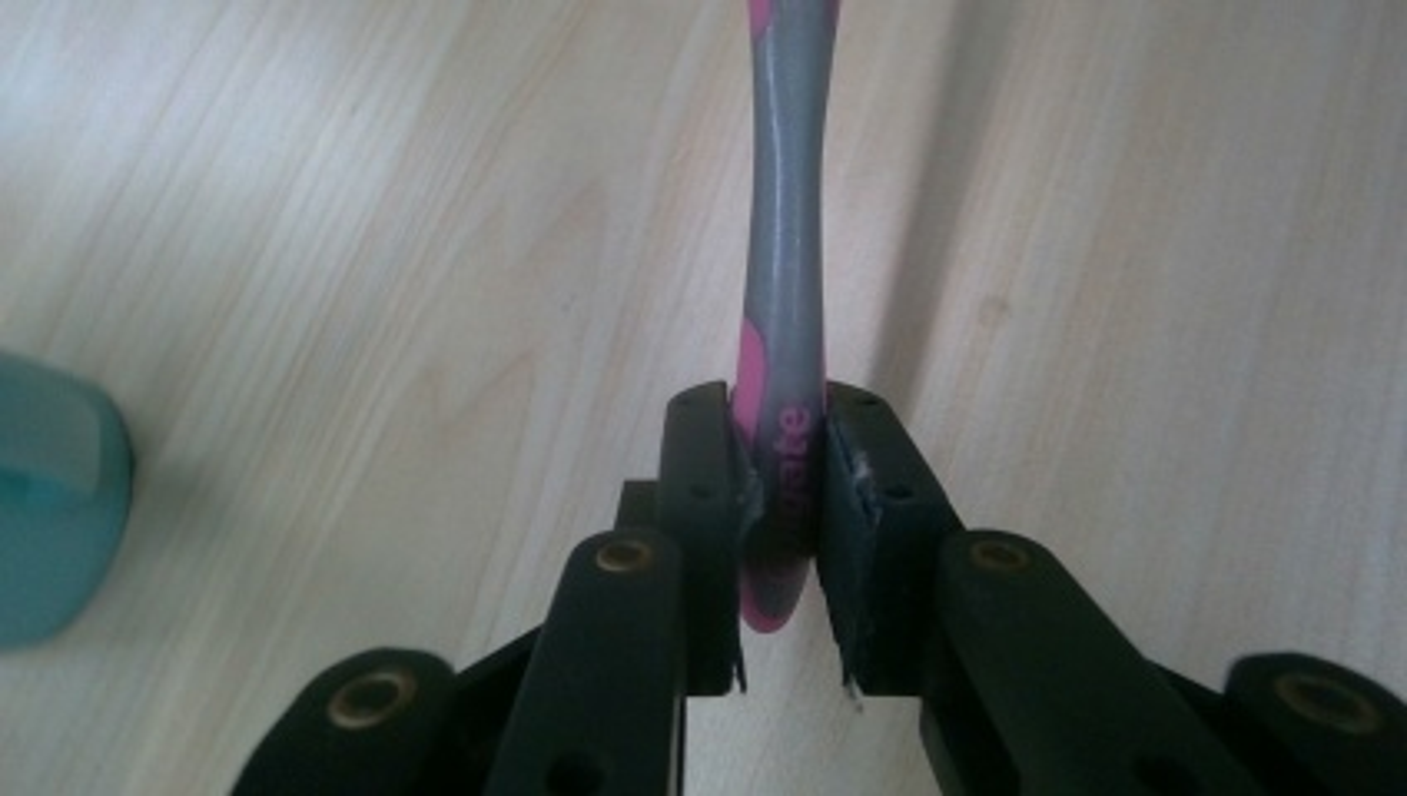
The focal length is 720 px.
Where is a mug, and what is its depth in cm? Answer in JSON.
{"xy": [58, 499], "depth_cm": 14.8}
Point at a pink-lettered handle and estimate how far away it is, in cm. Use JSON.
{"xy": [784, 250], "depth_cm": 8.2}
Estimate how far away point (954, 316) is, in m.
0.136
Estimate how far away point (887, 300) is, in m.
0.140
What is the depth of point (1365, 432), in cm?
11.7
